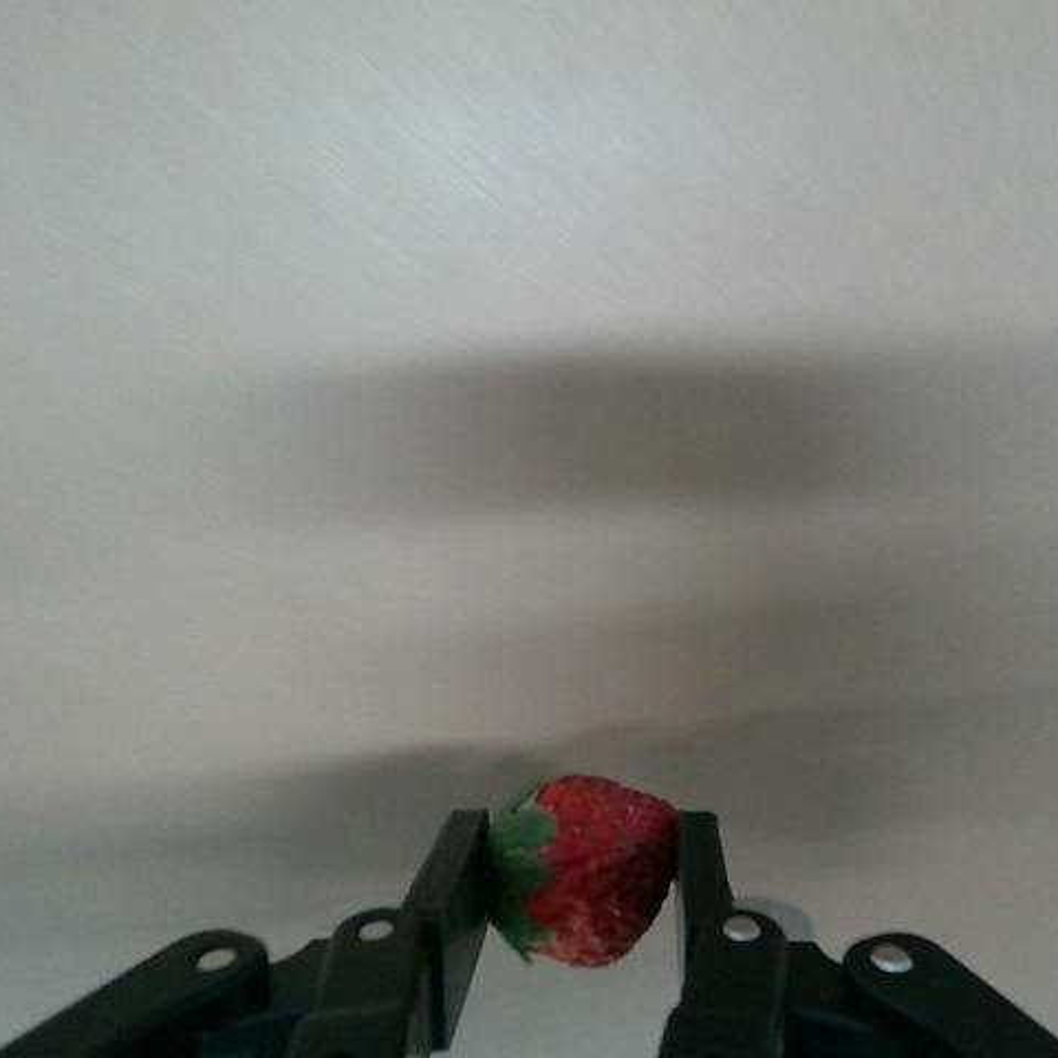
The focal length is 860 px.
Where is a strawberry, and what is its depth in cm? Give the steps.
Location: (585, 843)
Edge pixels: (583, 776), (583, 964)
Span in the image = 964 - 776 = 188 px
Real span: about 3.2 cm
Distance = focal length * real span / span in the image = 860 * 3.2 / 188 = 14.6 cm
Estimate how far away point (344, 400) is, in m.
0.16
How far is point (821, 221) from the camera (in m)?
0.15
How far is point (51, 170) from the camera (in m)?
0.15
